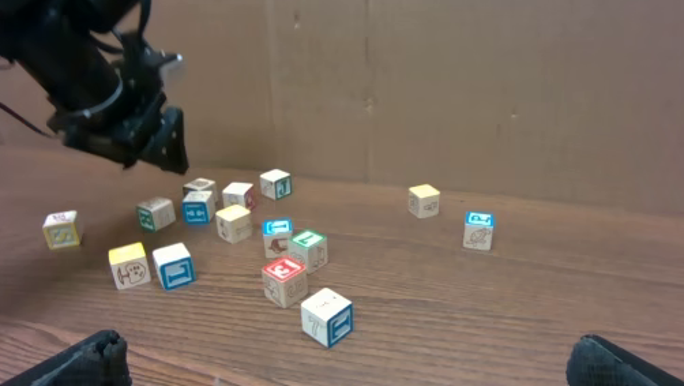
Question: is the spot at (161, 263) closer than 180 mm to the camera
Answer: no

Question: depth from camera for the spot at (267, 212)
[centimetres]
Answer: 57.8 cm

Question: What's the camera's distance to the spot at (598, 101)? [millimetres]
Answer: 519 mm

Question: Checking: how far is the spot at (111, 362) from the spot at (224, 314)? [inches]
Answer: 12.7 in

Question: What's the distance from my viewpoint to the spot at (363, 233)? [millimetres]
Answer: 518 mm

